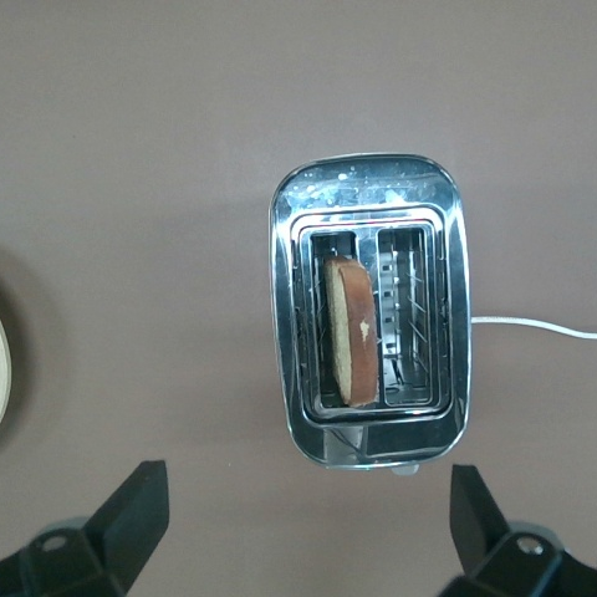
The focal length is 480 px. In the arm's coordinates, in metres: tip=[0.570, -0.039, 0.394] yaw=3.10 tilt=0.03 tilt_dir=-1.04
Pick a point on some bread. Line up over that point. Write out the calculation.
Bread: at (350, 295)
Spot straight below the gripper: (334, 356)
Error right in the image ≈ 0.012 m
Error up in the image ≈ 0.049 m
Image right, in the arm's axes = (cos(yaw), sin(yaw)) = (cos(3.10), sin(3.10)) = (-0.999, 0.042)
Image up, in the arm's axes = (-sin(yaw), cos(yaw)) = (-0.042, -0.999)
Move = error right · image right + error up · image up = 0.012 · (-0.999, 0.042) + 0.049 · (-0.042, -0.999) = (-0.014, -0.048) m
Target = tip + move = (0.570, -0.039) + (-0.014, -0.048) = (0.556, -0.087) m
Length of the move = √((-0.014)² + (-0.048)²) = 0.050 m
Already lined up (within 0.02 m)? 0.050 ≥ 0.02, so no
